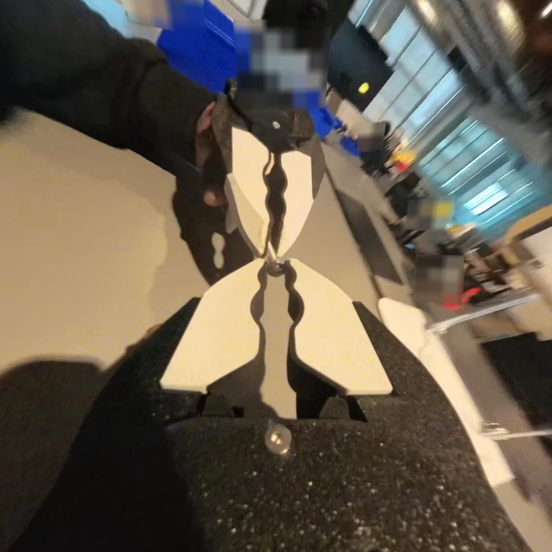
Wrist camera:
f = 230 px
Prompt: Please report the distance between the lens and point column 40, row 468.
A. 47mm
B. 101mm
C. 219mm
D. 22mm
Response: B. 101mm

Prompt: distance from camera to point column 383, row 2?
A. 9292mm
B. 18996mm
C. 4545mm
Response: C. 4545mm

Prompt: Length of the straight line joining point column 7, row 320 and point column 383, row 2?
A. 7327mm
B. 10436mm
Response: A. 7327mm

Prompt: Judge whether point column 112, row 362 lies more than 80mm away from the camera.
A. Yes
B. No
Response: A. Yes

